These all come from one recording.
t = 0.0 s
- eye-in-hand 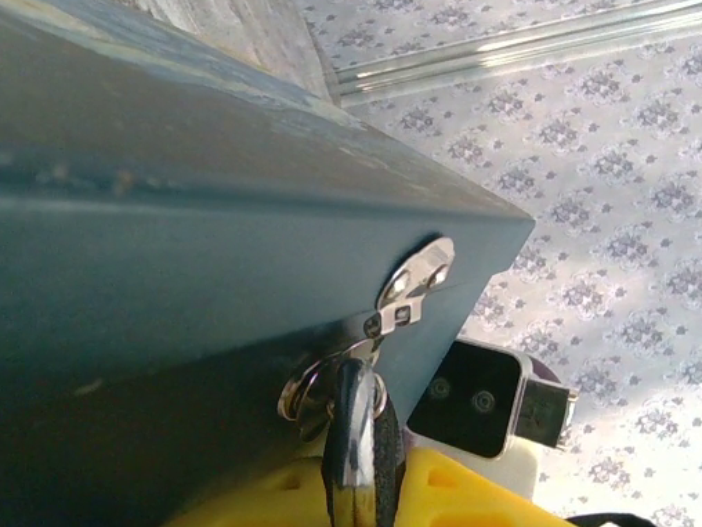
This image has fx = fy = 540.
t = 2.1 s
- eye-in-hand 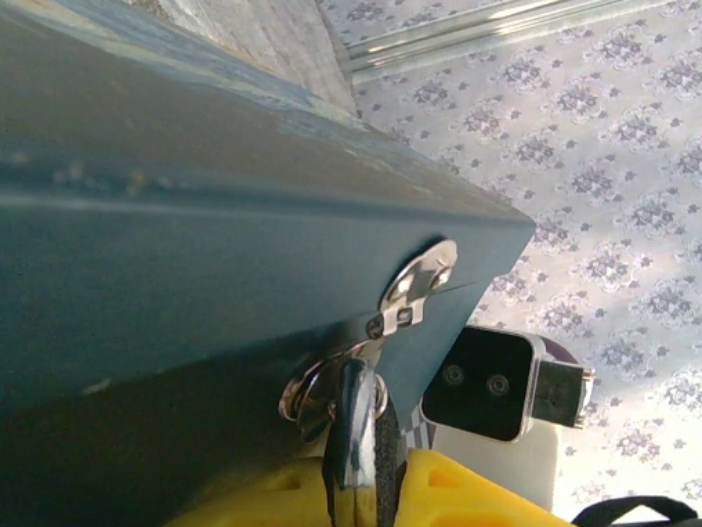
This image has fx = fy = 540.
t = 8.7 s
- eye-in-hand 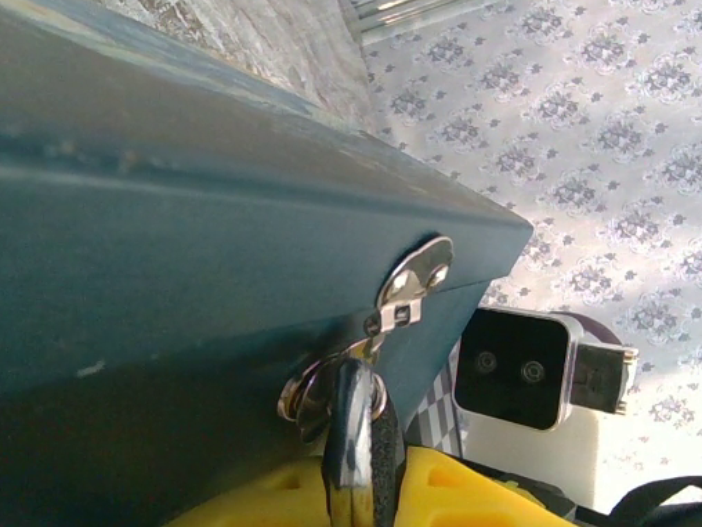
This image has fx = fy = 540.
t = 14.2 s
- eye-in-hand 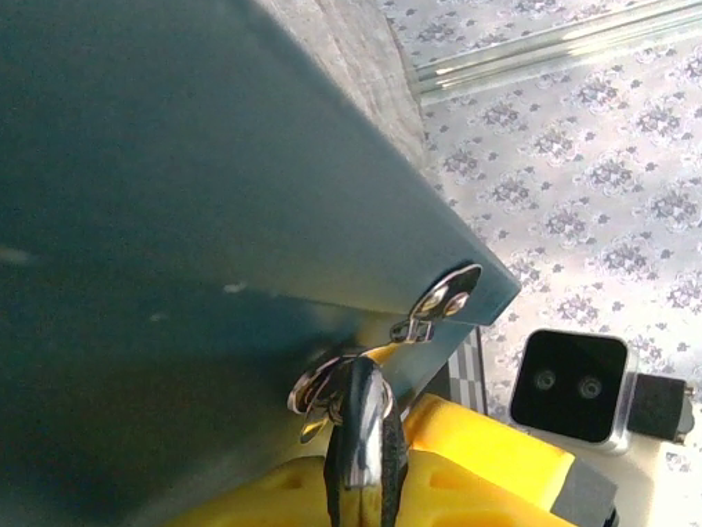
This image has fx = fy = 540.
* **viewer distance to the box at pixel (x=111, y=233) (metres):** 0.050
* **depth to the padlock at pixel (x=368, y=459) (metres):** 0.069
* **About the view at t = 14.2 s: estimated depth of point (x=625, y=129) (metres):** 0.719
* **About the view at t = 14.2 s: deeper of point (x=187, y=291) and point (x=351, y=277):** point (x=351, y=277)
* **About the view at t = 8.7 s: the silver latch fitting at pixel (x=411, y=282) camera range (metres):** 0.093
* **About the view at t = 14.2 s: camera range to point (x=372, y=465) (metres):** 0.069
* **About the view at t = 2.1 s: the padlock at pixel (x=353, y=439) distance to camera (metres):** 0.067
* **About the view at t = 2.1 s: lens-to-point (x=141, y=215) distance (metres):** 0.041
